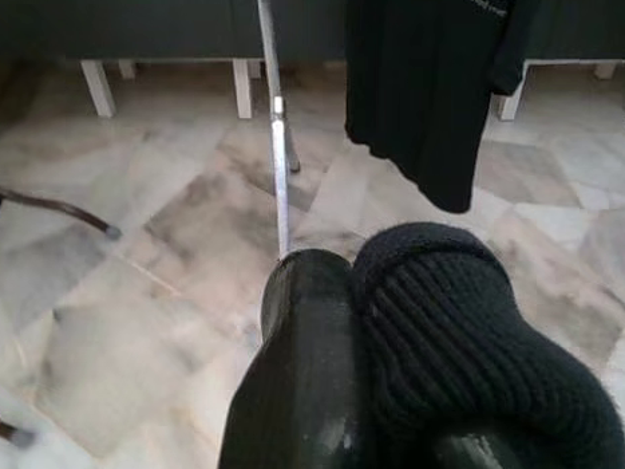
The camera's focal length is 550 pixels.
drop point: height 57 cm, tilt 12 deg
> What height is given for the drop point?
The height given for the drop point is 57 cm.
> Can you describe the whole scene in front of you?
I'm looking down at a floor of pale, marbled stone pieces, with dark gripper fingers at the bottom and ribbed black knit fabric at the right one. A thin metal pole runs down from the top, beside a hanging black cloth. Behind them is a dark piece of furniture on short white legs, and the ends of dark legs or bars show at the left edge.
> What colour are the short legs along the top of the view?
The short legs are white.
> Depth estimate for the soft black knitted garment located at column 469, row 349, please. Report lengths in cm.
6.1 cm
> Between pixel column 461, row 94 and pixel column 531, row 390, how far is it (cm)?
82.4 cm
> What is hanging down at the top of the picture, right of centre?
A piece of black fabric, probably a garment.
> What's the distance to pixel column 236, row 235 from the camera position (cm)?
117.4 cm
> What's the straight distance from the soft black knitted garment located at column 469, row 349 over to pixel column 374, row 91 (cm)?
105.0 cm
